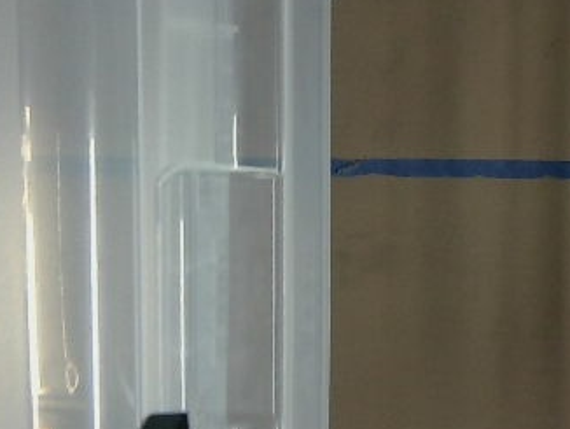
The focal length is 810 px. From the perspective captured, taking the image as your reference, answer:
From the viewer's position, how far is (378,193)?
1.406ft

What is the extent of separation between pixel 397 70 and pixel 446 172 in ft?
0.195

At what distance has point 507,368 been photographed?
0.438 metres

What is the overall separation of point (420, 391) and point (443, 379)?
0.014 metres

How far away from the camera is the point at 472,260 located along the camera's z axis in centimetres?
43.0

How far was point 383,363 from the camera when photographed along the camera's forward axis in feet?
1.458

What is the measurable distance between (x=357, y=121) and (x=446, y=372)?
14.3 cm

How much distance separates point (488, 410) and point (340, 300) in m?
0.101

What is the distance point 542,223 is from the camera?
0.422 m

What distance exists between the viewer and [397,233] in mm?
431

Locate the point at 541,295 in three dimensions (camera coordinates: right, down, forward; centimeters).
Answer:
(13.7, 4.3, 42.9)

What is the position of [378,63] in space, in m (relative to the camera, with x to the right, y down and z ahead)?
(0.048, -0.078, 0.417)

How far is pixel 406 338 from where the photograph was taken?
441 millimetres

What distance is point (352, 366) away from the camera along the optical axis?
0.446 meters

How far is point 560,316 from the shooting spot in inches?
16.93

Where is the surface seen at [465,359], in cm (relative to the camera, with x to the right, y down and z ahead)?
(9.7, 7.8, 44.0)
